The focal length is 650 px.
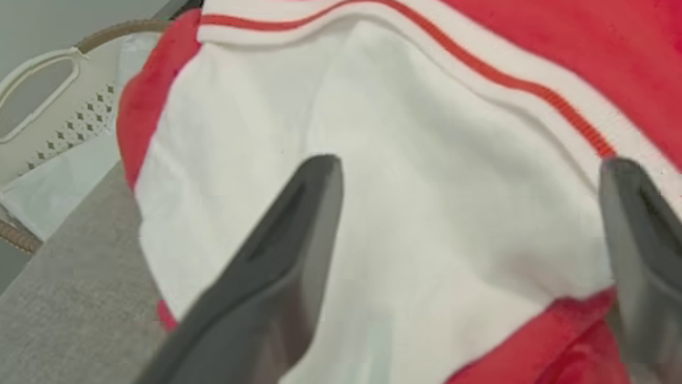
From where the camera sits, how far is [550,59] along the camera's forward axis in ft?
0.433

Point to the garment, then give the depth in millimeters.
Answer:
(661, 21), 145 millimeters

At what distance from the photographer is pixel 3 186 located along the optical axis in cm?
60.9

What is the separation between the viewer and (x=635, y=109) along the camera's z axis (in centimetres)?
12.1

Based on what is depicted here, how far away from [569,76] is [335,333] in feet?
0.236

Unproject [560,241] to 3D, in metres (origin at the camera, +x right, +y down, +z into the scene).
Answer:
(0.042, 0.010, 0.119)

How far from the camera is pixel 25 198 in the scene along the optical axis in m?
0.607

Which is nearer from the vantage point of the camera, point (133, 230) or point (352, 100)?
point (352, 100)

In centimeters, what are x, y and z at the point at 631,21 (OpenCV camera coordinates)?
(6.9, -4.0, 14.1)

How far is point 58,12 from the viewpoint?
0.659m

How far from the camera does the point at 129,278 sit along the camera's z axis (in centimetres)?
20.5

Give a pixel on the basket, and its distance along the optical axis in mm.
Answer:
[32, 112], 642 mm

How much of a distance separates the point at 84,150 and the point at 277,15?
21.20 inches

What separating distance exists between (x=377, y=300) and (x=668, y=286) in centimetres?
7.1

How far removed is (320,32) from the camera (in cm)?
16.5

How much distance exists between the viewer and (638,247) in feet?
0.263

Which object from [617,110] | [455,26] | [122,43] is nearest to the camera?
[617,110]

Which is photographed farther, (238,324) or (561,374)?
(561,374)

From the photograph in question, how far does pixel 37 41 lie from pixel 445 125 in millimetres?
612
